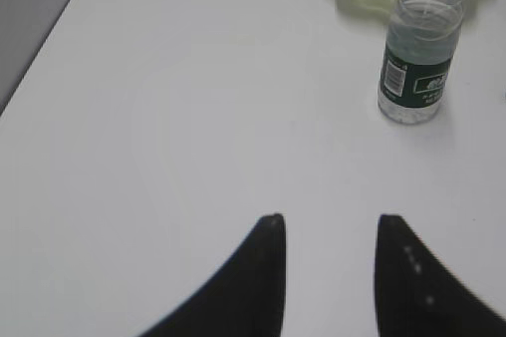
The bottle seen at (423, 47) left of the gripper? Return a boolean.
false
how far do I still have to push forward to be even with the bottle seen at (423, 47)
28 centimeters
